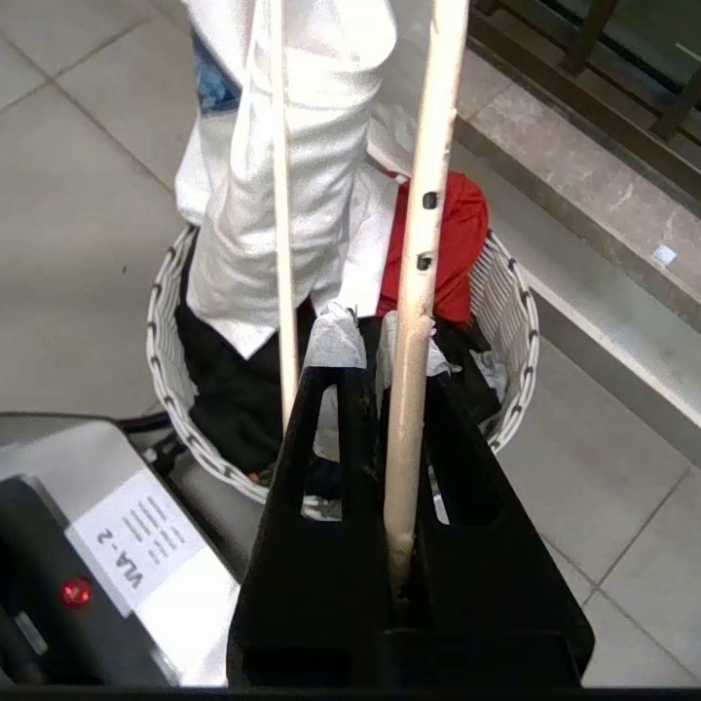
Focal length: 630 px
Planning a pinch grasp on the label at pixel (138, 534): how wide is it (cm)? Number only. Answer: 10
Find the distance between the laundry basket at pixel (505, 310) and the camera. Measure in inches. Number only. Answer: 25
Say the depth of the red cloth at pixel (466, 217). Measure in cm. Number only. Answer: 60
